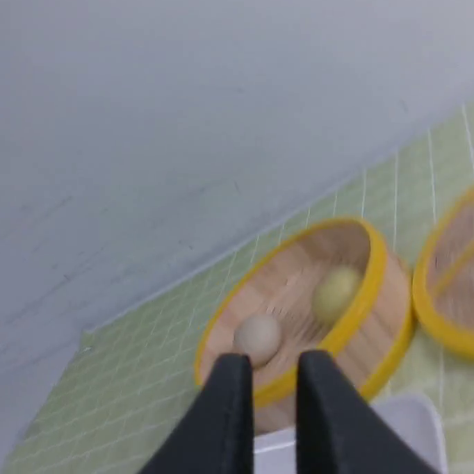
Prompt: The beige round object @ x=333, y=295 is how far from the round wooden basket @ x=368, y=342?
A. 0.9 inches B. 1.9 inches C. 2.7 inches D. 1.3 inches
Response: C.

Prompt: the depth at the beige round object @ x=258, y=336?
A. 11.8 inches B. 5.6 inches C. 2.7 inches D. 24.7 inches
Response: D.

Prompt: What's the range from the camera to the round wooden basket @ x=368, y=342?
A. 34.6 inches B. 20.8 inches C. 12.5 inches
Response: B.

